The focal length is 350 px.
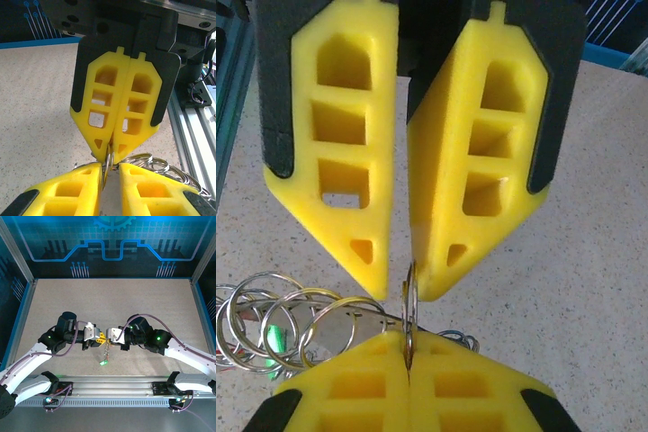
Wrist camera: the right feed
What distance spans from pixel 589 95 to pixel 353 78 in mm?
628

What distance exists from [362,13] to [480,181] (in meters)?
0.042

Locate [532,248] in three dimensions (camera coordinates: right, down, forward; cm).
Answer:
(11.2, 3.6, 40.6)

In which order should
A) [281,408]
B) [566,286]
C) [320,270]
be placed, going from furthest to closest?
1. [566,286]
2. [320,270]
3. [281,408]

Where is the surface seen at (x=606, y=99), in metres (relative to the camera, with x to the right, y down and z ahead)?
(0.296, -0.199, 0.623)

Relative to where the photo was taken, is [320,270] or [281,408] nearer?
[281,408]

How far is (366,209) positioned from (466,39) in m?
0.040

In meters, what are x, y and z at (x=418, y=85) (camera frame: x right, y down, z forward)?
(-0.005, -0.041, 0.111)

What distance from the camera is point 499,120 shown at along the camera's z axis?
0.250ft

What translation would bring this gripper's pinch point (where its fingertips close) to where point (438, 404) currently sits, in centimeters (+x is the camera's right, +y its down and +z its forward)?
(0.7, -0.4, -3.4)

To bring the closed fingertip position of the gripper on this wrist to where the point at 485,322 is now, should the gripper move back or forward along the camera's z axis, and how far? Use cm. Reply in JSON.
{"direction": "forward", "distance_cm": 24.9}

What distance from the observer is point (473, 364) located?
0.238 feet

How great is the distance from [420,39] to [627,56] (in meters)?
0.819

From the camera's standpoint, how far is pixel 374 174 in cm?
7.2

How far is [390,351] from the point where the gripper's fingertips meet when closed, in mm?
15

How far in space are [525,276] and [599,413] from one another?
0.462 feet

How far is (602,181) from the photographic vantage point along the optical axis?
1.668 feet

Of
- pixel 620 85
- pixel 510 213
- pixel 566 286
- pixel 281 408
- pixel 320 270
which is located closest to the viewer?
pixel 281 408

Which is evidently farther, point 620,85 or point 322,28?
point 620,85

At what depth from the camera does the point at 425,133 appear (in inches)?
3.74

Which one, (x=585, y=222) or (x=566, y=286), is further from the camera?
(x=585, y=222)

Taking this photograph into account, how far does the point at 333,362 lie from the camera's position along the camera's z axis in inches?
2.80

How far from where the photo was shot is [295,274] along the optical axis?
29.9 cm

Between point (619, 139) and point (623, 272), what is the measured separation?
0.796 feet

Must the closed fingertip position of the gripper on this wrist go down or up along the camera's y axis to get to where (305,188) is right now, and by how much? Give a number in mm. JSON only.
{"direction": "up", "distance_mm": 41}

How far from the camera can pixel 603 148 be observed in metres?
0.549

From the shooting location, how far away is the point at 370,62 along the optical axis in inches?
2.67
